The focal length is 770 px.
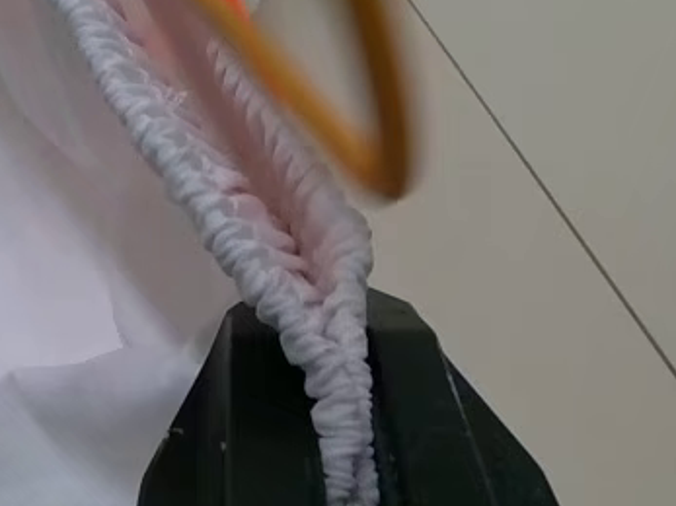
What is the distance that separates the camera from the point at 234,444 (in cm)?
6.0

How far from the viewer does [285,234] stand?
7.7cm

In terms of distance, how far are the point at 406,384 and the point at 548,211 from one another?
23.0 cm

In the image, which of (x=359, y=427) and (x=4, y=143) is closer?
(x=359, y=427)

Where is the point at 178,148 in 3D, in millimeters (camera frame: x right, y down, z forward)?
(-16, -10, 75)

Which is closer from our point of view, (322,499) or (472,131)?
(322,499)

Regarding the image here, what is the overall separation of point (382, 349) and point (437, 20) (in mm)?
265

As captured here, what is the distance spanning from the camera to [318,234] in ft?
0.25

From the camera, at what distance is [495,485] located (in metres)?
0.06

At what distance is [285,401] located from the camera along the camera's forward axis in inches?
2.57

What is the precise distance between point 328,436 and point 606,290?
23.2 cm

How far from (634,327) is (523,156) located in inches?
2.80

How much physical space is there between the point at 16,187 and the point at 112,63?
0.15 m

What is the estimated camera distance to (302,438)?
0.206ft

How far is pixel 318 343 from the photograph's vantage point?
68 millimetres

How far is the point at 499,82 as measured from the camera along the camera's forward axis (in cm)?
30.9

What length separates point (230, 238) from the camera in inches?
2.82

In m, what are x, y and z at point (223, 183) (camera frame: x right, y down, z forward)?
(-0.011, -0.007, 0.076)

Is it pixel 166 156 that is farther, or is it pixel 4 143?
pixel 4 143

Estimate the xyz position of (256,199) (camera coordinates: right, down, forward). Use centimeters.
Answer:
(-0.9, -0.6, 8.0)
